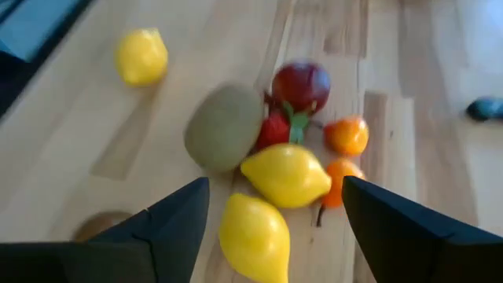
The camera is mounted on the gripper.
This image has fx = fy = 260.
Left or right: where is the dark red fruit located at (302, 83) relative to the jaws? right
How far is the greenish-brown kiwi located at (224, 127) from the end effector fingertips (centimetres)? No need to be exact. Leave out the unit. 8
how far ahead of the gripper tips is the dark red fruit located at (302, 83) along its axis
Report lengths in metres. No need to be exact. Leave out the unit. 0.10
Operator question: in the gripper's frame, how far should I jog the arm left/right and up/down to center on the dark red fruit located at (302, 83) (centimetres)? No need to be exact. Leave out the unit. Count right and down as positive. 2, -3
